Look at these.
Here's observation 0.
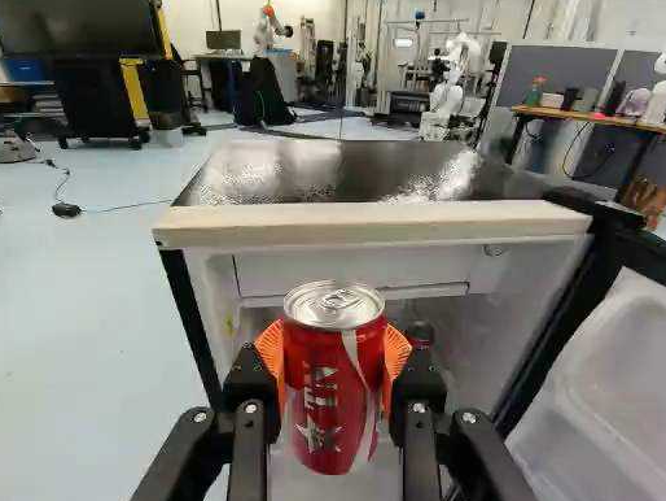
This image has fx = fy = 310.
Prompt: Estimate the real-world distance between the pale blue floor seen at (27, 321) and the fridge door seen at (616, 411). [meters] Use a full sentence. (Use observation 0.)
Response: Going straight from the pale blue floor seen at (27, 321) to the fridge door seen at (616, 411) covers 1.81 metres.

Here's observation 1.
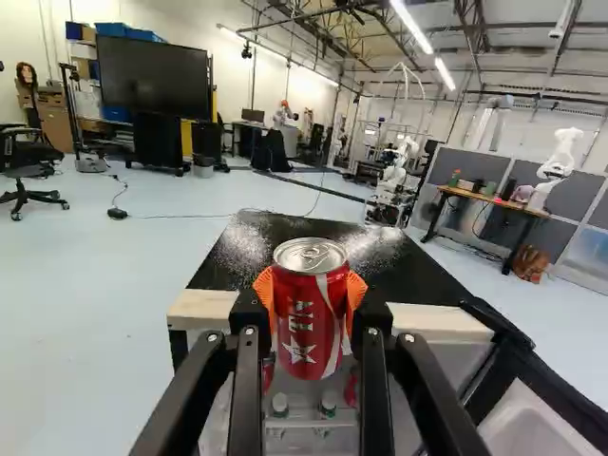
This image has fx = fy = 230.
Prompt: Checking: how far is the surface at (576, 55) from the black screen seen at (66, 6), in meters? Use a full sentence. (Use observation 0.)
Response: The distance separating the surface at (576, 55) and the black screen seen at (66, 6) is roughly 4.44 metres.

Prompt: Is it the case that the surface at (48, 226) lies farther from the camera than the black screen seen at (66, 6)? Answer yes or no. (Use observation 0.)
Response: No

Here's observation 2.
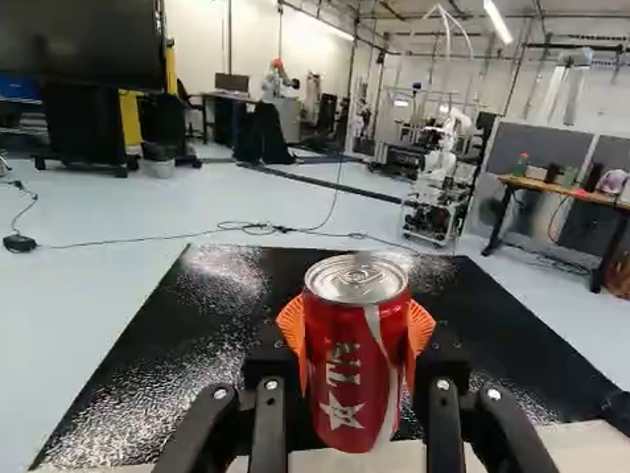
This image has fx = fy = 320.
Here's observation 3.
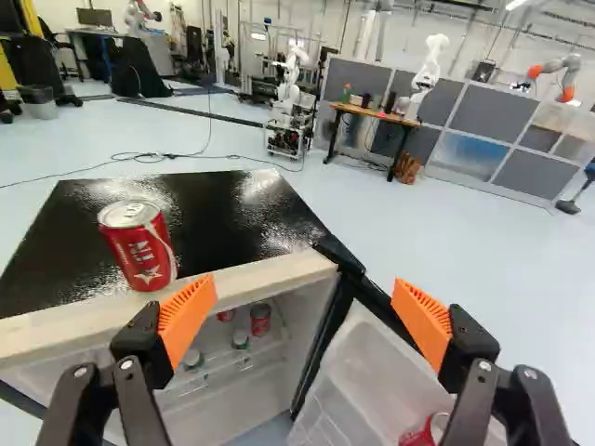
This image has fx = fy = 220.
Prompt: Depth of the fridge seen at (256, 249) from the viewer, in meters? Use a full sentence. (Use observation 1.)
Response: The range from the camera to the fridge seen at (256, 249) is 0.47 metres.

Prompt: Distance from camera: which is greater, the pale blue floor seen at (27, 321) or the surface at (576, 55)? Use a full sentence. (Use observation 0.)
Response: Between the pale blue floor seen at (27, 321) and the surface at (576, 55), the greater distance from the camera belongs to the surface at (576, 55).

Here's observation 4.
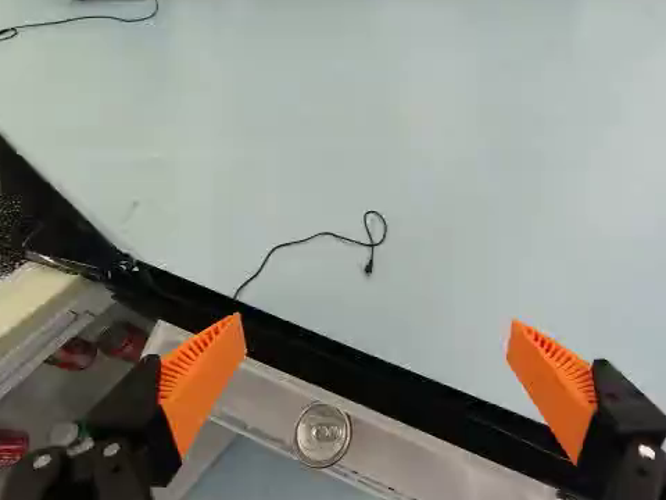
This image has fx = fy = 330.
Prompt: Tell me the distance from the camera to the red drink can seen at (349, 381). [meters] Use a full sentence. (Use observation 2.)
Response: The red drink can seen at (349, 381) appears at a camera distance of 0.16 metres.

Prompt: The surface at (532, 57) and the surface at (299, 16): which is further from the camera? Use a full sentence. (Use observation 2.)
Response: In terms of distance to the camera, between the surface at (532, 57) and the surface at (299, 16) the larger belongs to the surface at (299, 16).

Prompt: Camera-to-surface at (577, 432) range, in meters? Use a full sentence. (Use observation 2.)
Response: The photo places the surface at (577, 432) at a depth of 0.22 metres.

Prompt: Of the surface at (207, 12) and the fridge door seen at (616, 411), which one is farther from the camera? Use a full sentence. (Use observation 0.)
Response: Of the fridge door seen at (616, 411) and the surface at (207, 12), the more remote from the camera is the surface at (207, 12).

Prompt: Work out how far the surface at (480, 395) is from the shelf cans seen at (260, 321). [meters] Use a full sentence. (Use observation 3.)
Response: The direct distance between the surface at (480, 395) and the shelf cans seen at (260, 321) works out to 0.59 metres.

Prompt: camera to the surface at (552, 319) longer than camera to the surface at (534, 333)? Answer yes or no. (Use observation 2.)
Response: Yes

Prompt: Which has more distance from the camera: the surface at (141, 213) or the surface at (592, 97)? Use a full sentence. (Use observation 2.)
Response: Of the surface at (592, 97) and the surface at (141, 213), the one with the larger depth is the surface at (592, 97).

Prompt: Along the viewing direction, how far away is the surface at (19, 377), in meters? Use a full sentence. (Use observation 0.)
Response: In camera coordinates, the surface at (19, 377) has a depth of 1.00 metres.

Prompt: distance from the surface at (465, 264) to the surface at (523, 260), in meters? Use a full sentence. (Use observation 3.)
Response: A string stretched from the surface at (465, 264) to the surface at (523, 260) would measure 0.68 metres.

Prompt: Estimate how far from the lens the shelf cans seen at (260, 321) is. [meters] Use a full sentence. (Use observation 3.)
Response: The depth of the shelf cans seen at (260, 321) is 0.62 metres.

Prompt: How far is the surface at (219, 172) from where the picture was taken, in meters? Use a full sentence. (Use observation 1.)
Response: The surface at (219, 172) is at a depth of 4.67 metres.

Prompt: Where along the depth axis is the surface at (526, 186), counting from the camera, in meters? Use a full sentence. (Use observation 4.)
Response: The range from the camera to the surface at (526, 186) is 1.38 metres.

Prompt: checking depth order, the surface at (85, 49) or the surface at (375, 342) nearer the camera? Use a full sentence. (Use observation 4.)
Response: Of the two, the surface at (85, 49) and the surface at (375, 342), the one nearest the camera is the surface at (375, 342).

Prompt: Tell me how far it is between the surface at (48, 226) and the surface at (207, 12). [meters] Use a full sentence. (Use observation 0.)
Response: The surface at (48, 226) and the surface at (207, 12) are 6.00 metres apart.

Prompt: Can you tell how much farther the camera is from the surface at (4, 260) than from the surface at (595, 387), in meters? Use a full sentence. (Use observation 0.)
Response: From the viewpoint, the surface at (4, 260) is farther than the surface at (595, 387) by approximately 1.33 metres.

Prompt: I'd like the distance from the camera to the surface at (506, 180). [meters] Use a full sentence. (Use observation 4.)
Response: The surface at (506, 180) is at a depth of 1.41 metres.

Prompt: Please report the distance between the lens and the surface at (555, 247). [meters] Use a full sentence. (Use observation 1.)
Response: The surface at (555, 247) is at a depth of 2.65 metres.

